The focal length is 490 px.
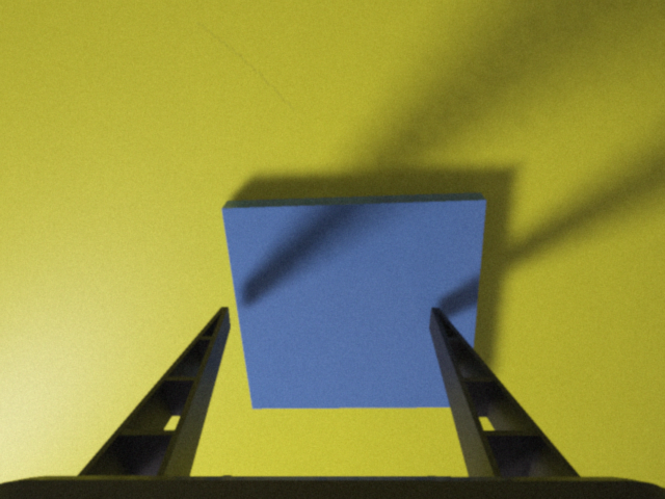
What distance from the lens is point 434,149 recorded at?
149 mm

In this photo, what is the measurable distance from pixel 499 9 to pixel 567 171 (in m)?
0.052

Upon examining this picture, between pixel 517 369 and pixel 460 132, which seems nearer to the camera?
pixel 460 132

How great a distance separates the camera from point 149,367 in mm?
189

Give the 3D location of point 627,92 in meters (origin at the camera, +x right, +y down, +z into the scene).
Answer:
(0.084, -0.045, 0.139)

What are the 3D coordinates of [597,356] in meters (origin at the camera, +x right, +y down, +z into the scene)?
(0.097, 0.039, 0.178)

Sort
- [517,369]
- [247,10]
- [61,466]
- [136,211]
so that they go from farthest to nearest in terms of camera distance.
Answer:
[61,466]
[517,369]
[136,211]
[247,10]

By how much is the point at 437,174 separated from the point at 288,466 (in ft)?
0.456

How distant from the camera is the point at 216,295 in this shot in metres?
0.174

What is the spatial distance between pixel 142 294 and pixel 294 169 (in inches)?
2.87

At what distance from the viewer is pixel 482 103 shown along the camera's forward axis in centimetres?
14.2

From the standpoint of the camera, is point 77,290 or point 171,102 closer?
point 171,102

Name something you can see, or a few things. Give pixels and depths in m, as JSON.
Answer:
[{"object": "tile", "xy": [351, 295], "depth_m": 0.163}]

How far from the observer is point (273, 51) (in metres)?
0.139

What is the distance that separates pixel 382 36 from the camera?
136 mm

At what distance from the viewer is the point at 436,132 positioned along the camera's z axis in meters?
0.147

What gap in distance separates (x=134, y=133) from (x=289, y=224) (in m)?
0.055

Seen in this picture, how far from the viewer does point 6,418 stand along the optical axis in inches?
8.02
